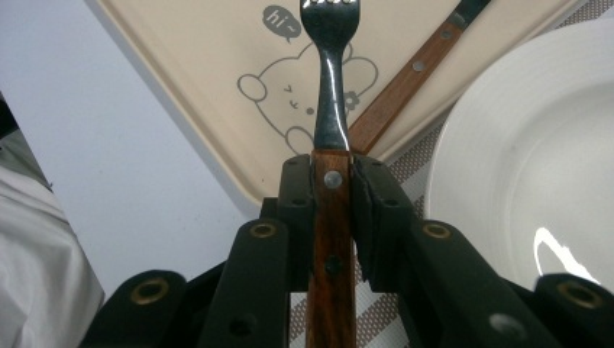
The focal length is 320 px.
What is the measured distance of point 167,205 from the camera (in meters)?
0.176

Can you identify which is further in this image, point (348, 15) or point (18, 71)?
point (18, 71)

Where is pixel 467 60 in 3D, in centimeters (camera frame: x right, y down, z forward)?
(9.3, -6.6, 18.2)

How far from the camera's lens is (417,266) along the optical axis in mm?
64

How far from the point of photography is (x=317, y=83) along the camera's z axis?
7.34 inches

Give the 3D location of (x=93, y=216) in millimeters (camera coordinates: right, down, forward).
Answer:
(-121, 24, 177)

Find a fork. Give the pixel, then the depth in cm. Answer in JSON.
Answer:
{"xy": [330, 118], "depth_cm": 9.8}

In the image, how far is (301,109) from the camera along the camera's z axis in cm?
18.3

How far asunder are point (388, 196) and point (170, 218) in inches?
5.40

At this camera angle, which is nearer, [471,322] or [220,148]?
[471,322]

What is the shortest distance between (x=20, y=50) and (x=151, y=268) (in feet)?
0.608

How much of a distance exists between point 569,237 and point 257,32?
204 mm

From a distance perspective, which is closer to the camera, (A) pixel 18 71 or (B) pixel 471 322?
(B) pixel 471 322

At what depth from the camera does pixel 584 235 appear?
0.478 ft

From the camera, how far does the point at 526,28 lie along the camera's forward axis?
183 millimetres

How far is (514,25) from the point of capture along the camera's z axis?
186mm

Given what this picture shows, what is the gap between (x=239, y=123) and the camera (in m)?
0.184

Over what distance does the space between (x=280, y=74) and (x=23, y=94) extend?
6.75 inches
